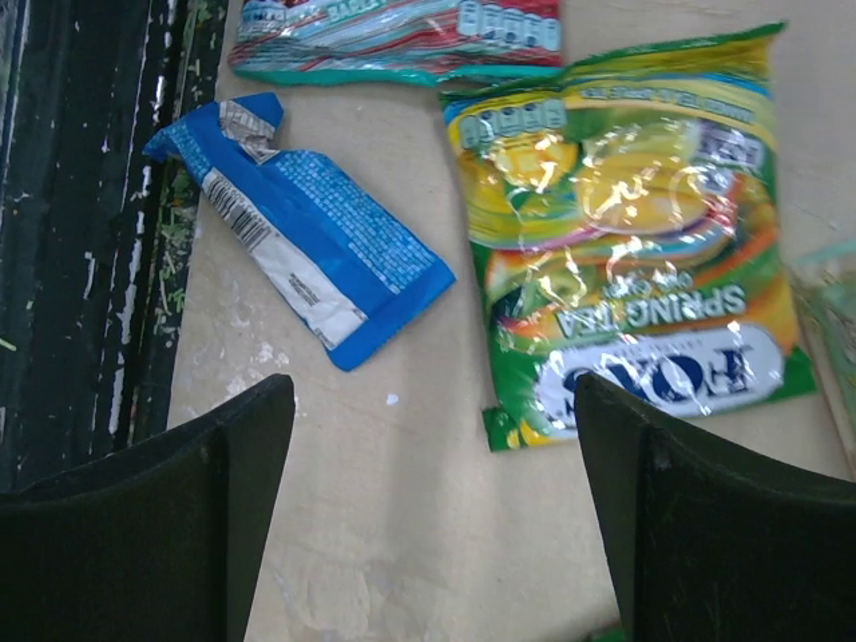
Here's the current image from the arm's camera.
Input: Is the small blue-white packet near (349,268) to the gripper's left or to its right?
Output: left
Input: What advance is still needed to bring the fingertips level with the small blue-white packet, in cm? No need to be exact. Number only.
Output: 7
